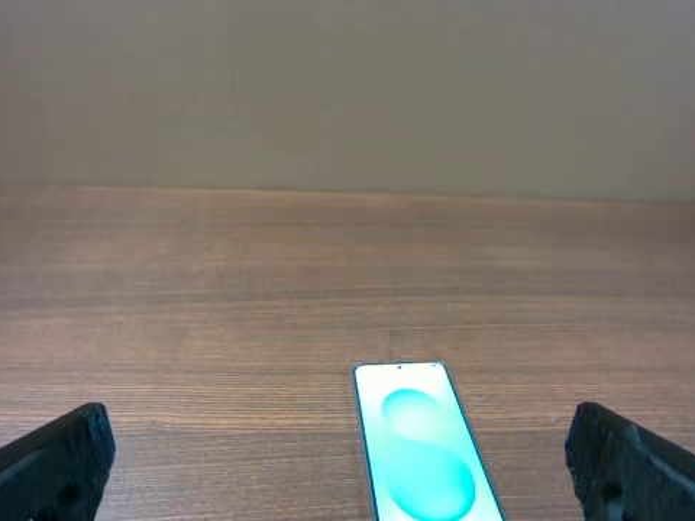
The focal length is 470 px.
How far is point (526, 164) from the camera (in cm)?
63.3
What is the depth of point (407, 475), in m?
0.270
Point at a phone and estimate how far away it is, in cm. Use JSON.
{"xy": [427, 476], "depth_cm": 27.0}
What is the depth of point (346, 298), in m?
0.422
